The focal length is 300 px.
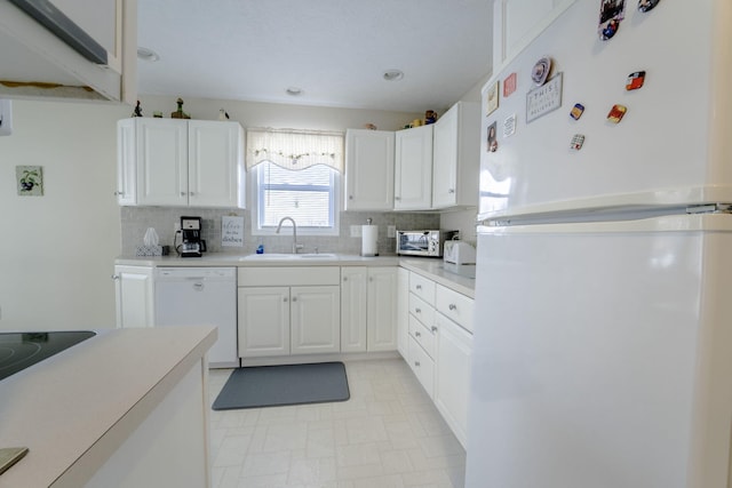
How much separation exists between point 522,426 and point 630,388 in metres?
0.36

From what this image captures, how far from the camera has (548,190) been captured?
2.37ft

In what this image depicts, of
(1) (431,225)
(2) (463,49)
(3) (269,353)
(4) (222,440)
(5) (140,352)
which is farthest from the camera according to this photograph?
(1) (431,225)

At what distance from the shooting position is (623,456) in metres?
0.53

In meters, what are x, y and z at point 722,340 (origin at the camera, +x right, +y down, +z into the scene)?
(0.51, 0.14, 0.42)

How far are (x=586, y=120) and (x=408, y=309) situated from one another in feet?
6.03

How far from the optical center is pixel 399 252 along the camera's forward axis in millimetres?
2877

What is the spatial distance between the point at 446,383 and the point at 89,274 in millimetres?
3269

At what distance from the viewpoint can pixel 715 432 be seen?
425mm

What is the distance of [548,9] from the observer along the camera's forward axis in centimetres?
75

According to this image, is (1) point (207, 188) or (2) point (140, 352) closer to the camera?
(2) point (140, 352)

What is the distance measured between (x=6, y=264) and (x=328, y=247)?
286cm

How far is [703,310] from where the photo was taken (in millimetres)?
428

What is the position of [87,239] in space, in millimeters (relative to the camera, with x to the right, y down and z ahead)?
(-2580, -42, 2762)

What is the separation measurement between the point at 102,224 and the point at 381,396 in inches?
115

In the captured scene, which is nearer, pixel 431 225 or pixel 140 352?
pixel 140 352

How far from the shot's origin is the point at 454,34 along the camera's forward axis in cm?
189

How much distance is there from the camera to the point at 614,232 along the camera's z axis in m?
0.55

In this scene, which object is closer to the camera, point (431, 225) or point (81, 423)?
point (81, 423)

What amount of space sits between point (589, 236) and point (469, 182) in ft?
5.70

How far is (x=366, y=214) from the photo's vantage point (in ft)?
10.2

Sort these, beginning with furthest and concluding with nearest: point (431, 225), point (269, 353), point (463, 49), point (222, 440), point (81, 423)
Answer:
point (431, 225) > point (269, 353) > point (463, 49) > point (222, 440) > point (81, 423)

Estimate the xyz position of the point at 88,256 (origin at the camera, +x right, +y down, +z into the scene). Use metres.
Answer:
(-2.58, 0.12, 2.77)
